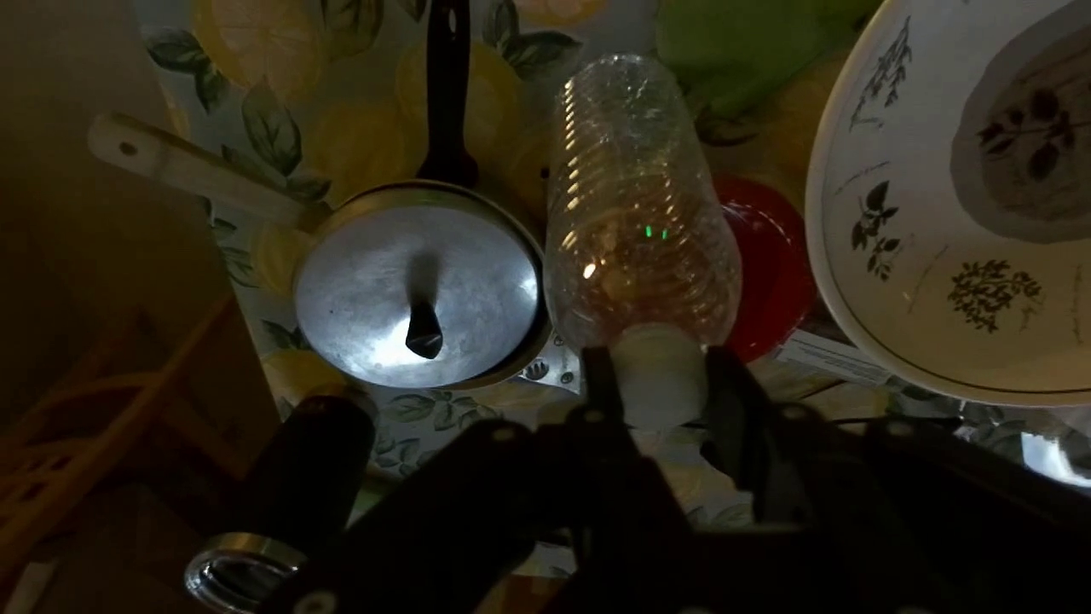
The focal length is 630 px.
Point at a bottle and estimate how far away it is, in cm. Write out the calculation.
Pixel: (638, 195)
Endpoints: (546, 241), (735, 241)
Apparent span = 735 − 546 = 189 px
True span ≈ 6.0 cm
Distance from the camera = focal length × true span / apparent span = 630 × 6.0 / 189 = 20.0 cm
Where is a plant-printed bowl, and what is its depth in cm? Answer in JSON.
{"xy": [920, 200], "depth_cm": 38.1}
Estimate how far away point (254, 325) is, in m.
0.499
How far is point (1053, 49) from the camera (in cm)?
33.0
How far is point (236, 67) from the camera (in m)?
0.387
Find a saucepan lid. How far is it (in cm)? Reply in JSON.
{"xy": [476, 298], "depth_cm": 38.9}
